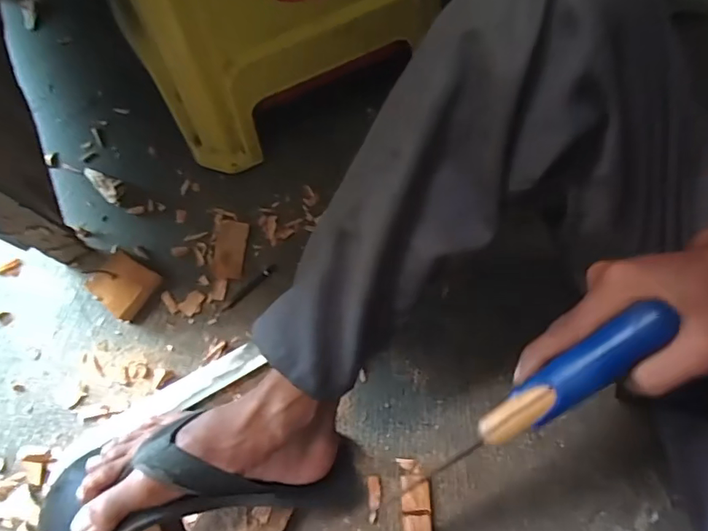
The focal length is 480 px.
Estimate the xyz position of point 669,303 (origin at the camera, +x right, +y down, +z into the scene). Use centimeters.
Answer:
(18.2, 2.2, 28.0)

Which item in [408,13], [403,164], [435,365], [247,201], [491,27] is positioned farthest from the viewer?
[247,201]

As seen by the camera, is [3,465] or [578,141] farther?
[3,465]

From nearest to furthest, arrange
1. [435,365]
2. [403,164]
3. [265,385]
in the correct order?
1. [403,164]
2. [265,385]
3. [435,365]

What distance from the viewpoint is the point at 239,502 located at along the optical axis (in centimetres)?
43.9

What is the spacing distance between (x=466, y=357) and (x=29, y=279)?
1.770 ft

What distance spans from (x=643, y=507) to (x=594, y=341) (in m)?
0.339

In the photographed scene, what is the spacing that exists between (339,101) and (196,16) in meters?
0.231

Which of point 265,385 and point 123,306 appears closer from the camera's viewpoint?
point 265,385

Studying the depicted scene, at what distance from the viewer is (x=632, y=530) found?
1.656 feet

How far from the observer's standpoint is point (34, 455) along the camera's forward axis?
0.525 metres

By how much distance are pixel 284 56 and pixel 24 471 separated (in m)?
0.525

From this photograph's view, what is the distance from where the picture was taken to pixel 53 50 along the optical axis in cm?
67.6

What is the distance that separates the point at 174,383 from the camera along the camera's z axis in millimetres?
552

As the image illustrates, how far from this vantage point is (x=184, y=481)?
40.9 centimetres

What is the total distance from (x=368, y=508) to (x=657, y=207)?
399 millimetres

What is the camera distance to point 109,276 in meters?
0.558

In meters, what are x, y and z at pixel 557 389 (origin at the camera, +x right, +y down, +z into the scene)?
(0.123, 0.075, 0.294)

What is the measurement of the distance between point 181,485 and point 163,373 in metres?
0.175

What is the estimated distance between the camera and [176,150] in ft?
2.102

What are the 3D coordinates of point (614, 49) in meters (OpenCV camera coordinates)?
(0.144, -0.119, 0.264)

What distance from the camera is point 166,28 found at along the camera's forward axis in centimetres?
43.3
